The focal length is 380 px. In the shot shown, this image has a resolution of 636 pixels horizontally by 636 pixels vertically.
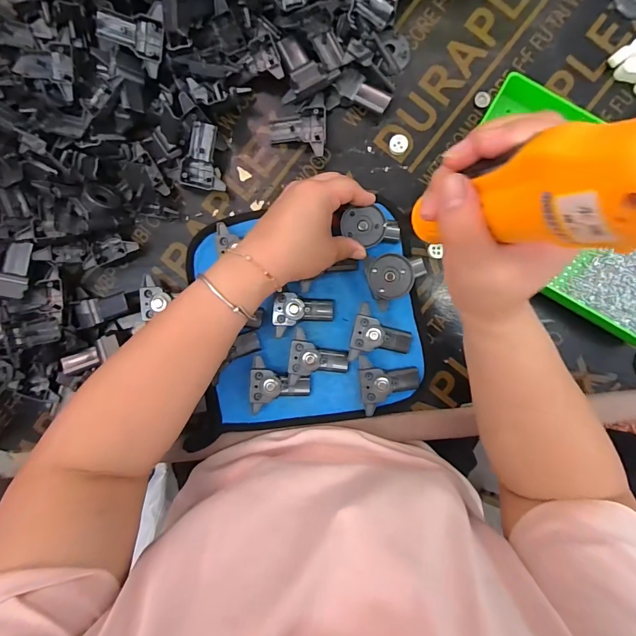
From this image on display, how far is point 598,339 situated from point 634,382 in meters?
0.06

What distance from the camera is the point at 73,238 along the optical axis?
1.233 feet

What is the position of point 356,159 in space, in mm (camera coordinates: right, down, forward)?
(38, -159, 384)

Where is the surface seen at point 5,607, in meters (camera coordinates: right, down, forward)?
(-0.159, 0.147, 0.195)

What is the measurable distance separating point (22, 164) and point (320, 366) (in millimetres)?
345

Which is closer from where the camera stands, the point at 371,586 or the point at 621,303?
the point at 371,586

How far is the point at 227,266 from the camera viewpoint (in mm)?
289

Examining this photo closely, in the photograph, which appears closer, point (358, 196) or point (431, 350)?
point (358, 196)

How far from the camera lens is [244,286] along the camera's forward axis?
11.13 inches

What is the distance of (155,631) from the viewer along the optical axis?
0.20 meters

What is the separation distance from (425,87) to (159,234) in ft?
1.01

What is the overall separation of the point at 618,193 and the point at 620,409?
1.187 ft

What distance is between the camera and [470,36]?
0.37 metres

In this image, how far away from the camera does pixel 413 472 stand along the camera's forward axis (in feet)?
0.99

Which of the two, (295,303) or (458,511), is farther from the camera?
(295,303)

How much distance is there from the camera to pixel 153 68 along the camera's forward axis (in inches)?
14.37

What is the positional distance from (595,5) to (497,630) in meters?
0.52

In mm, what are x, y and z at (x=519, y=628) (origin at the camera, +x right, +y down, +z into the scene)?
(110, 169, 208)

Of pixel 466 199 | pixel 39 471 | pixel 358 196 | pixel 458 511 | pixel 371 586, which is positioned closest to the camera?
pixel 466 199

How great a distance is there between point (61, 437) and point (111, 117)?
29.1 centimetres

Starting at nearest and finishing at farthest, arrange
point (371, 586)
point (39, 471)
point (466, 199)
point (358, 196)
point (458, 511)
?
point (466, 199) < point (371, 586) < point (39, 471) < point (458, 511) < point (358, 196)

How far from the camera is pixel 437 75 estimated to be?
1.236 ft

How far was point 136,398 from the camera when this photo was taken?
0.28 metres
